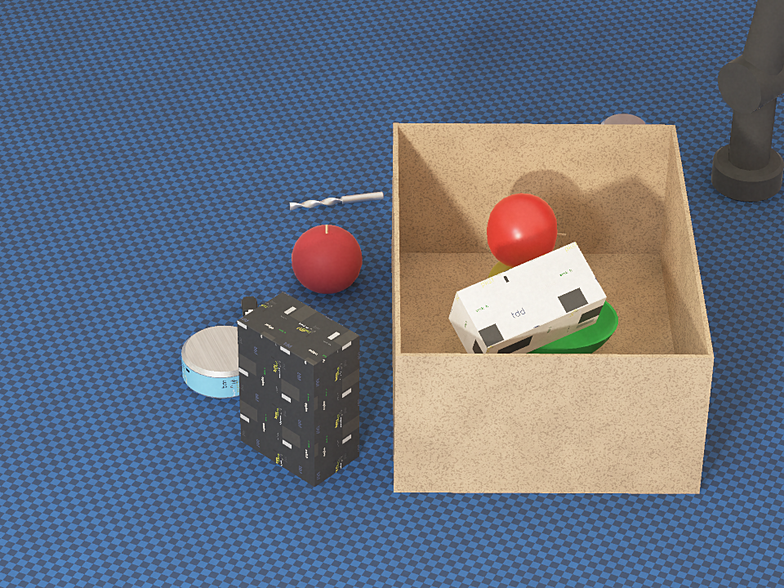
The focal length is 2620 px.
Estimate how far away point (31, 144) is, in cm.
304.7
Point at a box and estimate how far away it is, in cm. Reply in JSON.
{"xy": [299, 388], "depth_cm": 250.9}
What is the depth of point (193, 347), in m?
2.687
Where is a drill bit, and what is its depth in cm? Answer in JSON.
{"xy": [341, 200], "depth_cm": 295.0}
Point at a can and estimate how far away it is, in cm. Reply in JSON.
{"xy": [212, 362], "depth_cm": 266.8}
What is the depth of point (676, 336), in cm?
272.1
